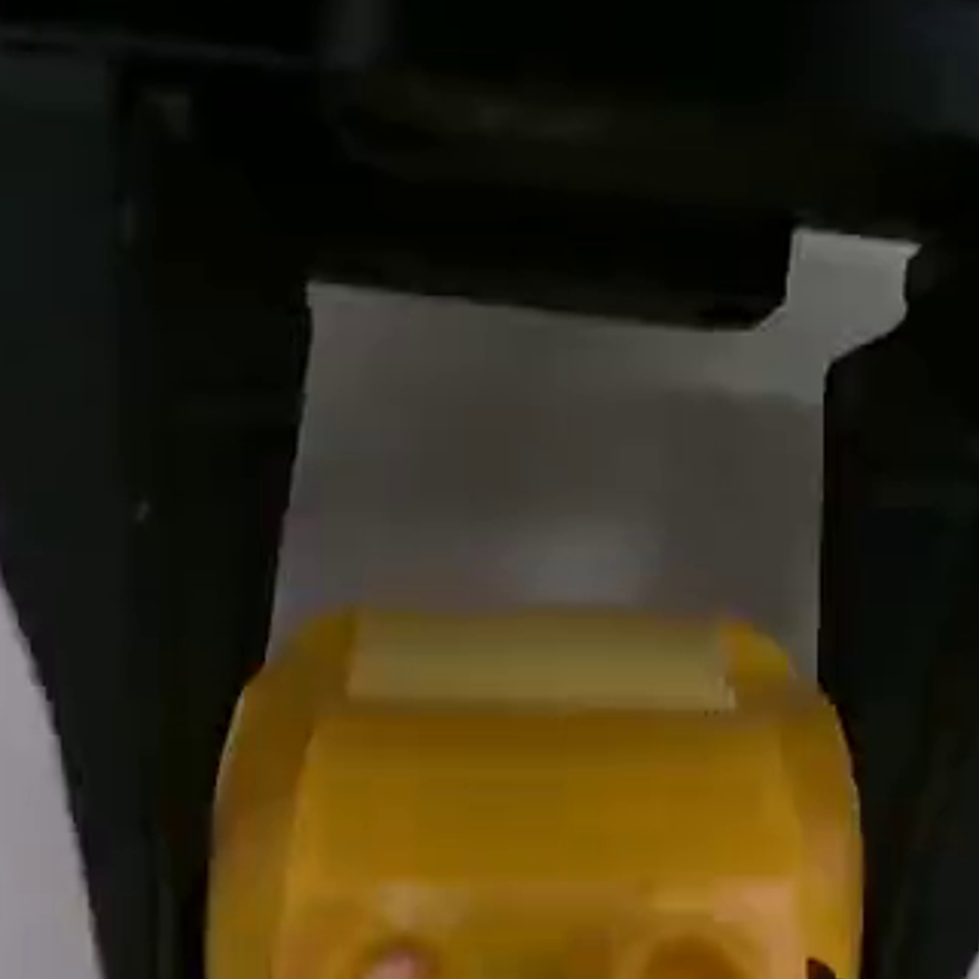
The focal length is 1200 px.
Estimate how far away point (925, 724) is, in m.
0.10
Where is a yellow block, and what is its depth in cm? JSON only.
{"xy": [535, 855], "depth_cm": 7.5}
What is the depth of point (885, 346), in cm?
12.1
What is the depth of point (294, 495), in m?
0.14
